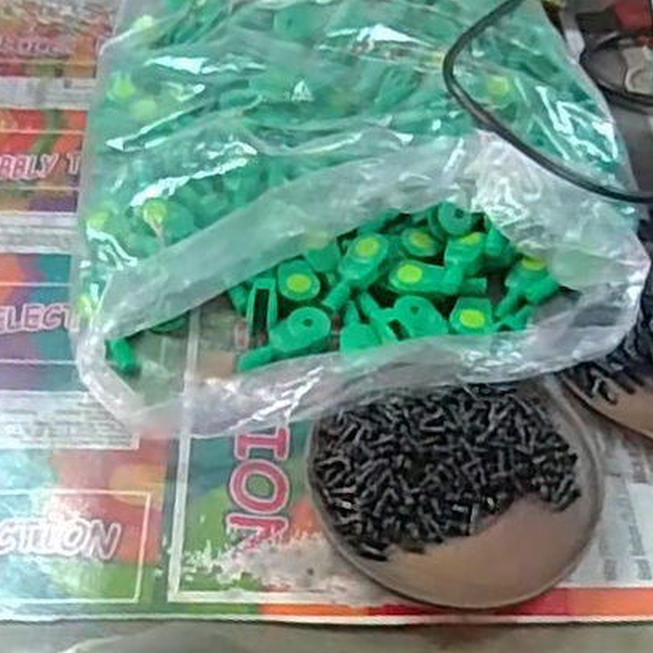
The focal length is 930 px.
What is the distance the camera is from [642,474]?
0.39 metres

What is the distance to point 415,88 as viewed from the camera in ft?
1.61

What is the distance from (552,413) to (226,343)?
0.15 metres

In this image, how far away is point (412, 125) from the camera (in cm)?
47.1

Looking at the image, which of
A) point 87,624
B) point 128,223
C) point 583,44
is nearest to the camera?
point 87,624

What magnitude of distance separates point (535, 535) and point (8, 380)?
0.23 meters

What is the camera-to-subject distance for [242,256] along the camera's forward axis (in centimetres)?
42.1

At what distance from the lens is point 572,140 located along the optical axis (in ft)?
1.54

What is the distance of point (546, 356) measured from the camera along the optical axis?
0.40 m

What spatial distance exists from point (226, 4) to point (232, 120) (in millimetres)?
109

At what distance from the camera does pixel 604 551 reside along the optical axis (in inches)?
14.45

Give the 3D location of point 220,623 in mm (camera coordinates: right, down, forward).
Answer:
(-39, 108, 335)

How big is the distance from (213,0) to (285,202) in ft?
0.59

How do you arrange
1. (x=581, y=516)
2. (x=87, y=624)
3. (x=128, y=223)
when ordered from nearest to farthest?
(x=87, y=624) < (x=581, y=516) < (x=128, y=223)

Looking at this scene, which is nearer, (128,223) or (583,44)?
(128,223)

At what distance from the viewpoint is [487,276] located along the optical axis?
447 mm

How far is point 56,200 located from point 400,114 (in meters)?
0.18

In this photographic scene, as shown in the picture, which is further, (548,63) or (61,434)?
(548,63)

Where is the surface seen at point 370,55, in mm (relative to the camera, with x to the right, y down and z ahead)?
(24, -149, 508)

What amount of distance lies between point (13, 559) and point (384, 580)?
0.14 m

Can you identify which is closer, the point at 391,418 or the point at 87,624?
the point at 87,624

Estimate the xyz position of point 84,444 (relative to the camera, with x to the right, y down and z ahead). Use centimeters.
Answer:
(-10.1, 4.9, 38.6)

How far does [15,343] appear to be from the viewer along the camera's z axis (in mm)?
419
